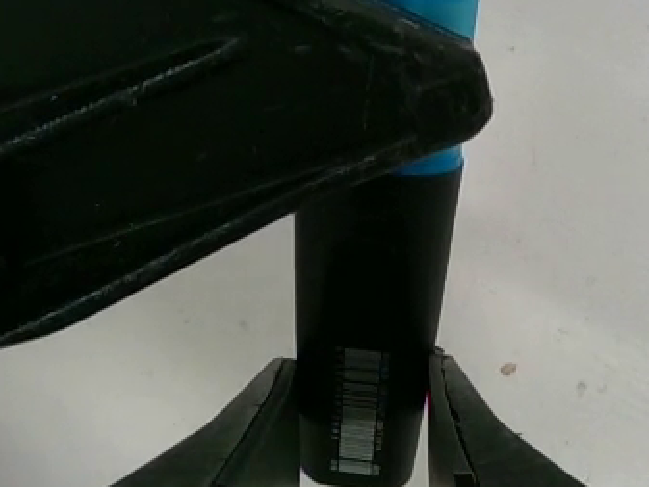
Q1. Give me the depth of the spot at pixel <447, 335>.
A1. Roughly 10.2 inches.

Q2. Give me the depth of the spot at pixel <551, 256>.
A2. Roughly 9.6 inches.

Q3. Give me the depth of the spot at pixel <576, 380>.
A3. Roughly 9.4 inches.

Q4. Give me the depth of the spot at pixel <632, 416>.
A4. Roughly 9.0 inches.

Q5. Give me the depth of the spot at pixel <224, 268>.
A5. Roughly 12.1 inches.

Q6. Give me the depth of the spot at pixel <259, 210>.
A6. Roughly 4.2 inches.

